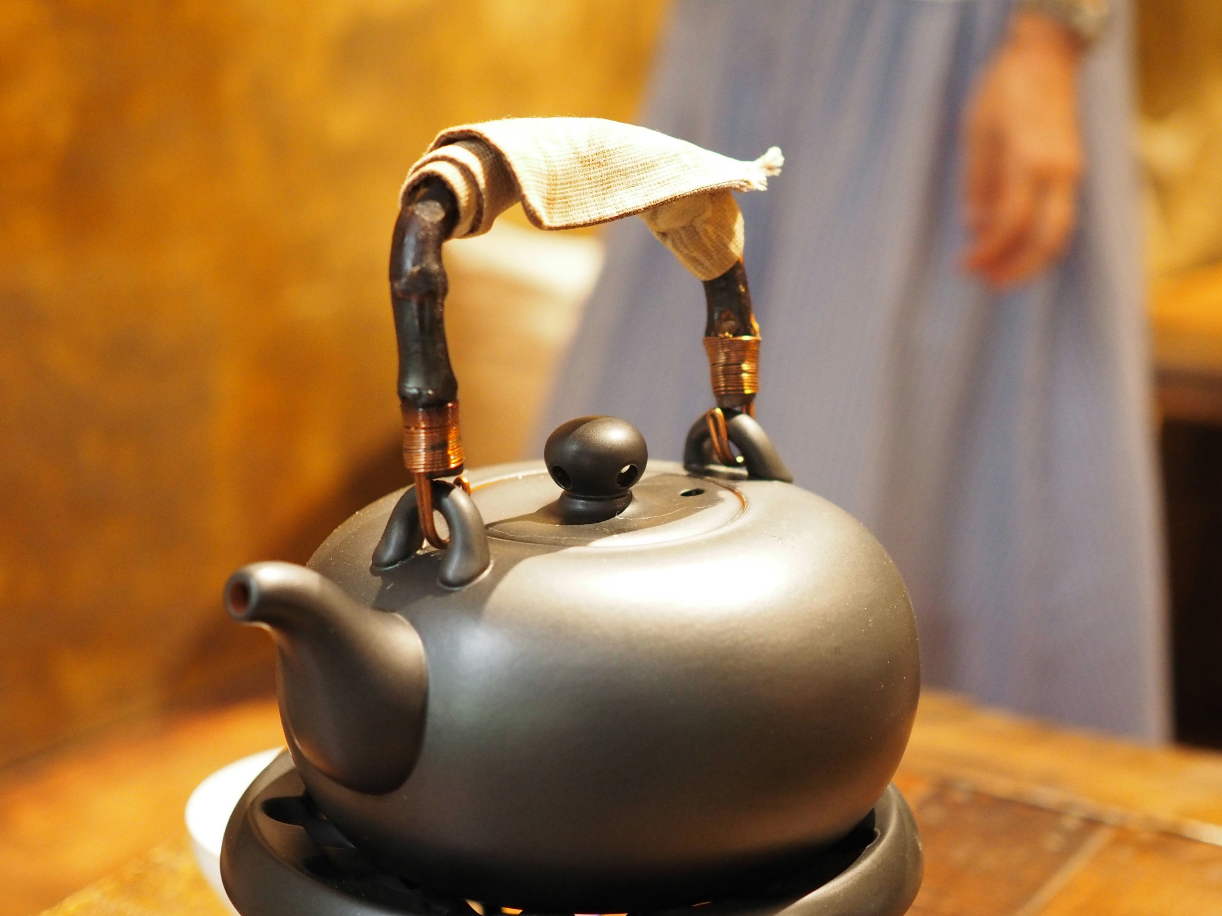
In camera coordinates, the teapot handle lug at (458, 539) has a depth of 0.61 meters.
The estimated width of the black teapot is 0.17 meters.
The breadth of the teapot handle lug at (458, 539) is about 0.03 meters.
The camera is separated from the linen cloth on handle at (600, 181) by 0.63 meters.
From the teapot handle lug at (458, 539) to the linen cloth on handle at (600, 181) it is 0.10 meters.
